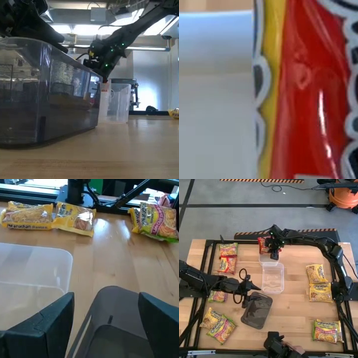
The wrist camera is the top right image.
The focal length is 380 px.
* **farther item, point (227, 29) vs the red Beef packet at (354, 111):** point (227, 29)
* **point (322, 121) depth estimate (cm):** 6
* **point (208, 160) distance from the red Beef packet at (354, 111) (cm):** 11
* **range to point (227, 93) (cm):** 17
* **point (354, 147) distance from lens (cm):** 6
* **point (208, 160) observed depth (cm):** 17
